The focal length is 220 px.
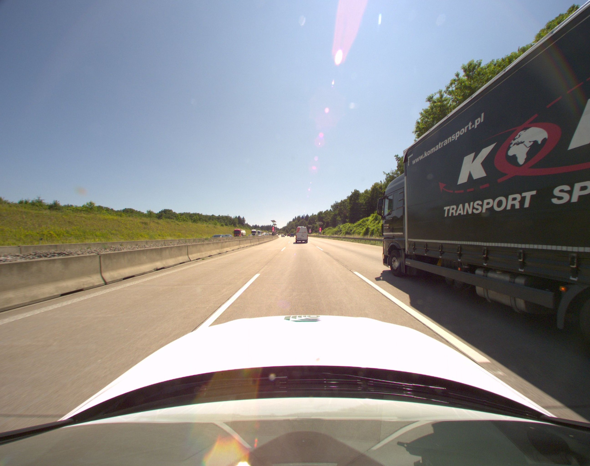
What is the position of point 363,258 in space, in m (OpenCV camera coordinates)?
(3.80, 1.55, 12.99)

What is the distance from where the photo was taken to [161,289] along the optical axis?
644 cm

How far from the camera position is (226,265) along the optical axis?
11122 millimetres

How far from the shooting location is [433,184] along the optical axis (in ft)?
17.3

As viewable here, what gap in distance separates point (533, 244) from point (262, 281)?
617 cm

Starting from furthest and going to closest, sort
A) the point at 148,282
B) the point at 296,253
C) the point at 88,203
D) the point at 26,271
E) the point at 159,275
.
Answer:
1. the point at 88,203
2. the point at 296,253
3. the point at 159,275
4. the point at 148,282
5. the point at 26,271

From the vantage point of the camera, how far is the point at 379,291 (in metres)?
5.71

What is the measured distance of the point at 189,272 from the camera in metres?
9.22

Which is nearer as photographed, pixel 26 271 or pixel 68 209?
pixel 26 271

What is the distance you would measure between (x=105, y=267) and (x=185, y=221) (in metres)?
77.8

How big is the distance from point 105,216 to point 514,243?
54.7 metres

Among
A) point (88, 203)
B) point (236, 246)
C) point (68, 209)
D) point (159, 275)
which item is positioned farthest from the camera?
point (88, 203)

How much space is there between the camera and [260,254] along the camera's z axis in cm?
1682

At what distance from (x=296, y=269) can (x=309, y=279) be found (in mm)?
2277

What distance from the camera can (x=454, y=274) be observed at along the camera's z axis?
184 inches

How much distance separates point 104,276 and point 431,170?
10.2m

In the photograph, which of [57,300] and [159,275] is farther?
[159,275]

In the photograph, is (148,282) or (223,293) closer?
(223,293)

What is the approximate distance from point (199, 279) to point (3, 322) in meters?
4.11

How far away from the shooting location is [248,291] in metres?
5.91

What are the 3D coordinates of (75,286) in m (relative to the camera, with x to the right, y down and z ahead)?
(-6.37, 1.53, 6.28)

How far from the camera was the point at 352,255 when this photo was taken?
14801mm

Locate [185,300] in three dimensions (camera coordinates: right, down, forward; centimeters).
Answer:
(-273, 162, 530)
